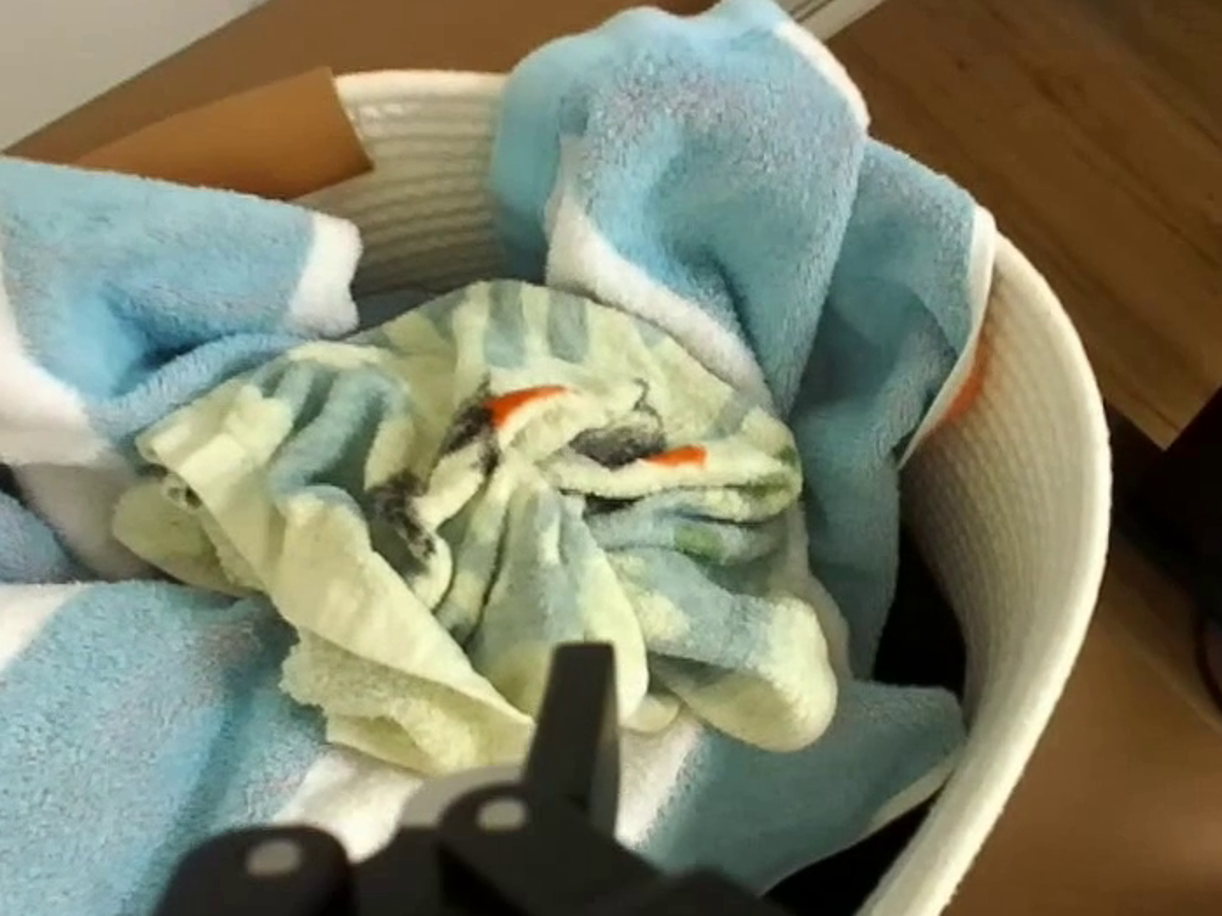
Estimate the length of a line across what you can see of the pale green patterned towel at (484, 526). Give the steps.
Actual size ≈ 20.9 cm
Opposite edges: (134, 550), (795, 505)
Apparent size = √((795 - 134)² + (550 - 505)²) = 663 px
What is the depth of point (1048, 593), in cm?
41.1
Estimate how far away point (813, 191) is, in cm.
41.8
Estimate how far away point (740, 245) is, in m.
0.439
